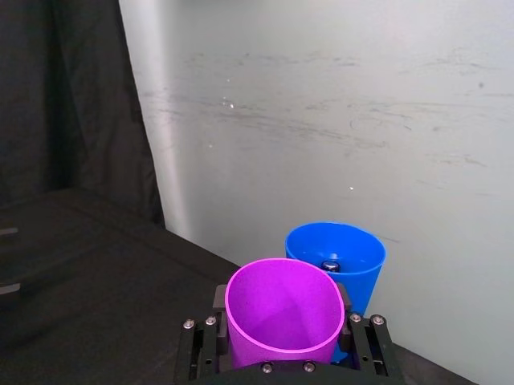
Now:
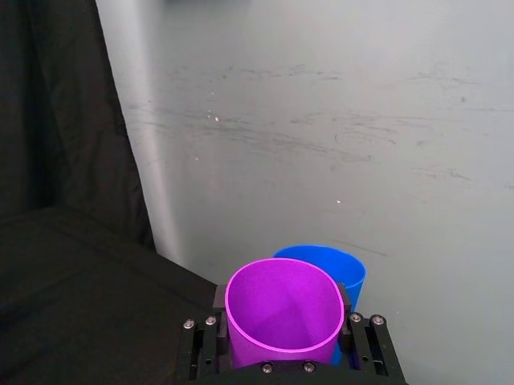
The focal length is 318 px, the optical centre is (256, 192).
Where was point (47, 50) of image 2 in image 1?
[69, 35]
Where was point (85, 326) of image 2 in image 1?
[106, 296]
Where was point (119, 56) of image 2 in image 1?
[136, 43]
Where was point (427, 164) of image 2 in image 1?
[442, 151]
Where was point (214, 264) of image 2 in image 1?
[224, 251]
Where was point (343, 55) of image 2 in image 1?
[361, 41]
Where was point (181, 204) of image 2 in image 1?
[194, 192]
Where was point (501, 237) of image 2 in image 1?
out of view
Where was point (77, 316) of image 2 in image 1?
[98, 287]
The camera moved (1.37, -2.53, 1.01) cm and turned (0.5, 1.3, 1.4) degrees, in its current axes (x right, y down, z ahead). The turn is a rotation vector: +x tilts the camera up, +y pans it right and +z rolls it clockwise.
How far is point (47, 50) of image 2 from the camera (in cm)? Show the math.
Match in image 1: (69, 35)
Lens distortion: small
Corrected for the turn = (69, 35) rotated by (-0.5, -1.3, -1.4) degrees = (56, 41)
Parallax in x = 56 - 47 = 9 px, too small to triangulate
Estimated depth ≈ 70.7 cm
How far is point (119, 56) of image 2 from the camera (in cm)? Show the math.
Match in image 1: (136, 43)
Lens distortion: small
Corrected for the turn = (136, 43) rotated by (-0.5, -1.3, -1.4) degrees = (125, 48)
Parallax in y = 48 - 56 = -8 px, too small to triangulate
Estimated depth ≈ 84.0 cm
